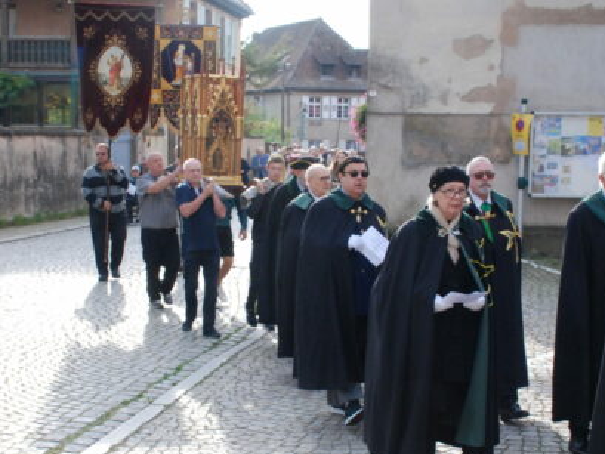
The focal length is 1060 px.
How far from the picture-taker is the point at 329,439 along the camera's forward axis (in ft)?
23.3

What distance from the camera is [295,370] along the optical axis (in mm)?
8105

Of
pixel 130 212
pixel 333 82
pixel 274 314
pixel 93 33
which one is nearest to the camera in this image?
pixel 274 314

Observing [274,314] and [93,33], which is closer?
[274,314]

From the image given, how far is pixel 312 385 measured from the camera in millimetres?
7509

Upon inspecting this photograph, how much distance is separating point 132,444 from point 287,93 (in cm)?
6502

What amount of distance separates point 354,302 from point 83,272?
916 cm

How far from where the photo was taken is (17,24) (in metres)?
38.0

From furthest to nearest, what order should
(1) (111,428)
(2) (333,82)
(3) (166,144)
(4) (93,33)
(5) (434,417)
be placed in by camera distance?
(2) (333,82) > (3) (166,144) > (4) (93,33) > (1) (111,428) > (5) (434,417)

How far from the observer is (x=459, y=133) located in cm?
1773

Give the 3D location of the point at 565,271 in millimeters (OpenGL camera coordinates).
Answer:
(1661, -281, -6727)

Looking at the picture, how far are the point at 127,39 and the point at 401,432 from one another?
38.7 ft

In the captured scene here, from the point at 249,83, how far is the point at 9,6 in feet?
98.3

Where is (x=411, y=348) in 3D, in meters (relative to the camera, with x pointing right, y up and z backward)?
(0.60, -0.67, -5.86)

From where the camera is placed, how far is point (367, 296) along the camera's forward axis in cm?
765

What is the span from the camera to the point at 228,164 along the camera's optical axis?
50.4 feet

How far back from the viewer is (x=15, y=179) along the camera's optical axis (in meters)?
25.6

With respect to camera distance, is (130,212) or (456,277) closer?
(456,277)

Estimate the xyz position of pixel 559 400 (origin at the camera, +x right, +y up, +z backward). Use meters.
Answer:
(1.62, -1.09, -6.68)

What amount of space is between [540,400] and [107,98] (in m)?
10.2

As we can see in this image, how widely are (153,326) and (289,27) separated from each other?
68.2 metres

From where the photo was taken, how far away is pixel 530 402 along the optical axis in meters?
8.12

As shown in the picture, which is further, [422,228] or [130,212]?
[130,212]
